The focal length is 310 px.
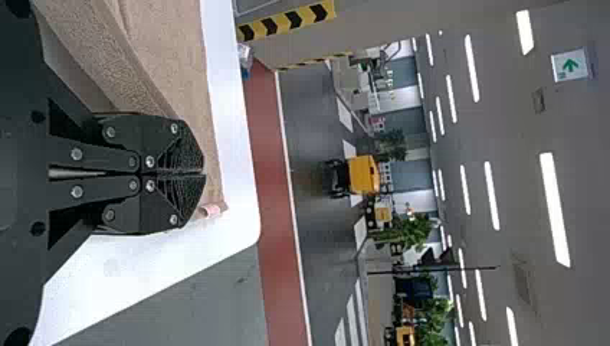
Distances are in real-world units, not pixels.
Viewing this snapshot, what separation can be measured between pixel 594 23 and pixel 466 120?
183.78 inches

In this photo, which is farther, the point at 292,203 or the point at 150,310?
the point at 292,203

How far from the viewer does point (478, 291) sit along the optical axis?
308.95 inches

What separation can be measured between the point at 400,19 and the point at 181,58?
2.362 metres

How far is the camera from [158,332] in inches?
53.20

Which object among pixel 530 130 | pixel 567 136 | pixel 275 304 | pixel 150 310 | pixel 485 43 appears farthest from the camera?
pixel 485 43

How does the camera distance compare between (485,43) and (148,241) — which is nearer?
(148,241)

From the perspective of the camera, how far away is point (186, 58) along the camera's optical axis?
1.437 ft

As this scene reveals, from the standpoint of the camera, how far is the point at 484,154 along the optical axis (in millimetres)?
6007

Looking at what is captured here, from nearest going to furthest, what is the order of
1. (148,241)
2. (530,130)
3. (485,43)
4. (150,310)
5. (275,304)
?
(148,241)
(150,310)
(275,304)
(530,130)
(485,43)

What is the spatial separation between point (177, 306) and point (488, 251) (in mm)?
6799

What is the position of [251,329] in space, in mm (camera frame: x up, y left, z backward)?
(-1034, 385, -2040)

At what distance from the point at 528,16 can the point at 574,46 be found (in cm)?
95.8

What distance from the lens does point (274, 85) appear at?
123.73 inches

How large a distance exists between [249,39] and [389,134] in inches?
479.13

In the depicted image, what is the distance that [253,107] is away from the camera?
2.602 meters

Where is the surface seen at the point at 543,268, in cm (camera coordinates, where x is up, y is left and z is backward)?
(-125.3, -301.2, -399.2)

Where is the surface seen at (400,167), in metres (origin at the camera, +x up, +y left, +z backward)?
(0.167, -4.060, -13.950)

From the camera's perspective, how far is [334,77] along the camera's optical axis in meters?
6.798

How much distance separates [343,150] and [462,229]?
196.75 inches

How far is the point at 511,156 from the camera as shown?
179.21 inches

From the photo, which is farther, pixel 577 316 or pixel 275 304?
pixel 577 316

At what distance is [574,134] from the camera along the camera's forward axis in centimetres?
287.8
